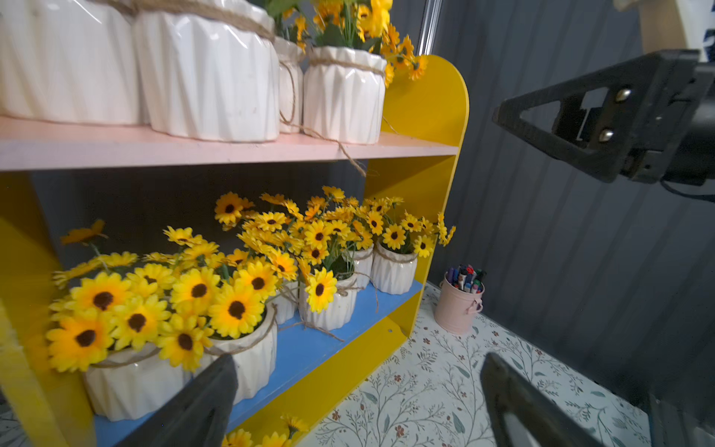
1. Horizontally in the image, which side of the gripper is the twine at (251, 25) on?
left
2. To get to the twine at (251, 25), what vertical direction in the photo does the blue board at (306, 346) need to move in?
up
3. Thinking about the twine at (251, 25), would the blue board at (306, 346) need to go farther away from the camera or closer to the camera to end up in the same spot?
closer
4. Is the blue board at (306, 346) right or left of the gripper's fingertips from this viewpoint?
left
